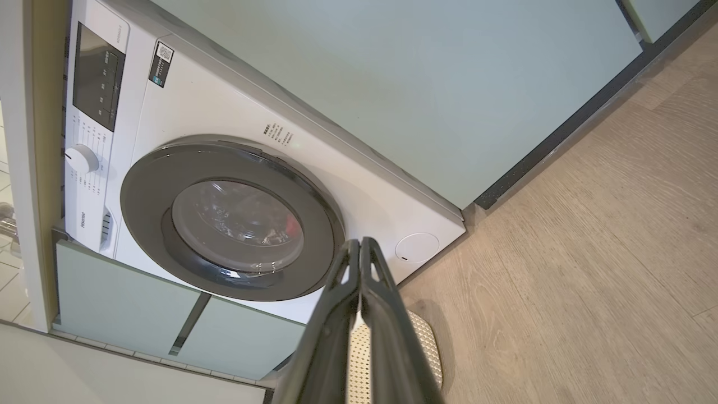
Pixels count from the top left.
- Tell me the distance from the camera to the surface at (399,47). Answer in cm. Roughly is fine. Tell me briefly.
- About 42 centimeters.
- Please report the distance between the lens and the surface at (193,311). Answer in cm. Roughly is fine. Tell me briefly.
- About 85 centimeters.
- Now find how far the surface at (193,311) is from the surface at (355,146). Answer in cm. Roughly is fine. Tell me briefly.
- Best guess: 77 centimeters.
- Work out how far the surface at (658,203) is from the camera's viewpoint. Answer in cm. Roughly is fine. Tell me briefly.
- 40 centimeters.
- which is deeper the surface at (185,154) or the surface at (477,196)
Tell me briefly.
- It's the surface at (477,196).
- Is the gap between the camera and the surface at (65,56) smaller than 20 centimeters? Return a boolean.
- False
